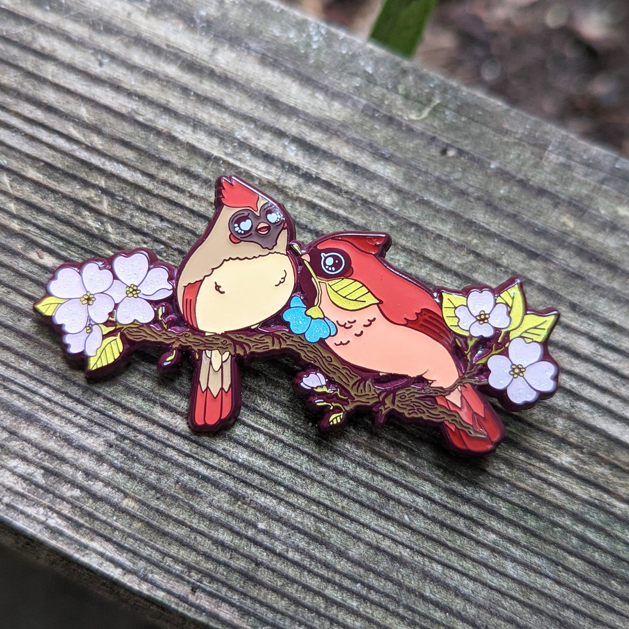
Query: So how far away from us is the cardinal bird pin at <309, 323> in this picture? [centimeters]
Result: 9.0
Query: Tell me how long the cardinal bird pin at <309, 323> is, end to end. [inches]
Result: 2.4
